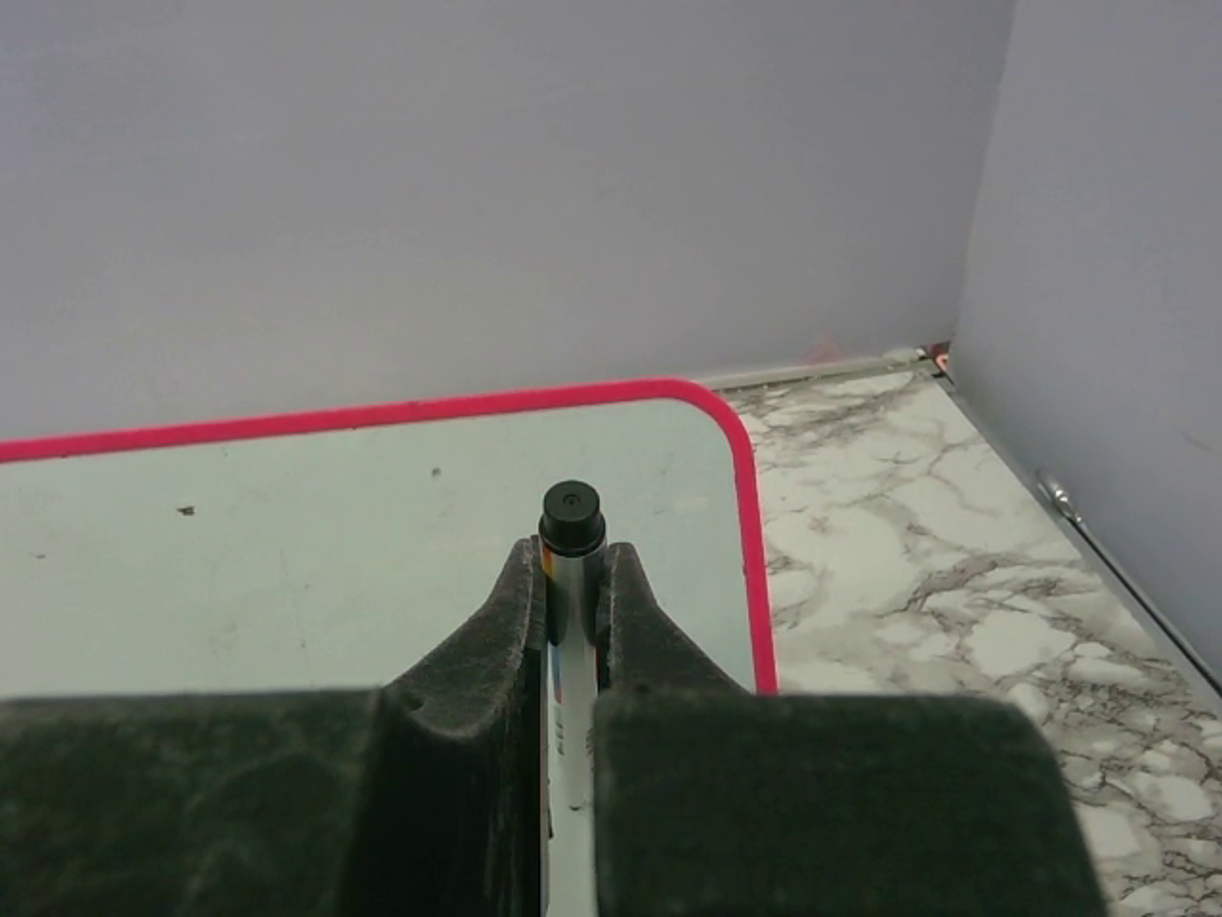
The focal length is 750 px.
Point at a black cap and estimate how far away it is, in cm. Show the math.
Pixel: (569, 526)
Edges: (572, 482), (572, 554)
Span in pixels = 554 − 482 = 72 px
Real span ≈ 1.2 cm
Depth = focal length × real span / span in pixels = 750 × 1.2 / 72 = 12.5 cm
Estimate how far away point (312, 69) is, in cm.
47.7
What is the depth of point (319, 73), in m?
0.479
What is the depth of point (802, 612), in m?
0.439
